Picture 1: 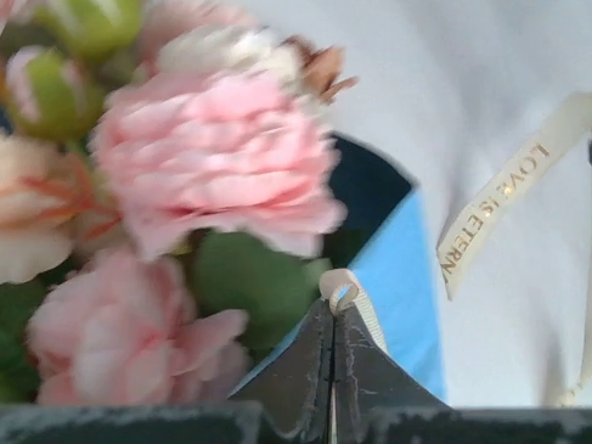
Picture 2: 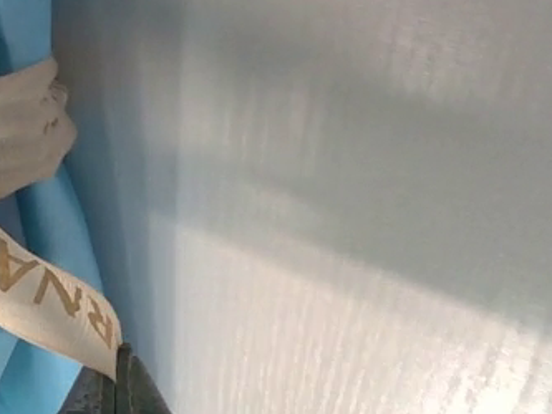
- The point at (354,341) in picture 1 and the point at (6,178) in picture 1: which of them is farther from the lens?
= point at (6,178) in picture 1
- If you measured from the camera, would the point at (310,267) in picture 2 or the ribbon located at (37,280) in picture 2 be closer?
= ribbon located at (37,280) in picture 2
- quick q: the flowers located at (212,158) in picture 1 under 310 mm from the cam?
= Yes.
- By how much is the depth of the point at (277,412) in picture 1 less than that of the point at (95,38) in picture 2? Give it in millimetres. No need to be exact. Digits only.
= 95
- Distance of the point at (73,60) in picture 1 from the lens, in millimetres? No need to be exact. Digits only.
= 174
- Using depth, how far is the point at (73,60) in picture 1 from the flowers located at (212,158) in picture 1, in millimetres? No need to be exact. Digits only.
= 69
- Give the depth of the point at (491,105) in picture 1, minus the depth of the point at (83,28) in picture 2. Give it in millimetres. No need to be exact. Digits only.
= 237
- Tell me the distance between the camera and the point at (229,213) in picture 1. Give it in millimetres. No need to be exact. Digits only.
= 144
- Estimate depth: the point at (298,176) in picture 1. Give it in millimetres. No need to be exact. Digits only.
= 151
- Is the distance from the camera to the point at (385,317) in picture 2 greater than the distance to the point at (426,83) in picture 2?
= Yes.
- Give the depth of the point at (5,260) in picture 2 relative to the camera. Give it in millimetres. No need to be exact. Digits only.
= 129
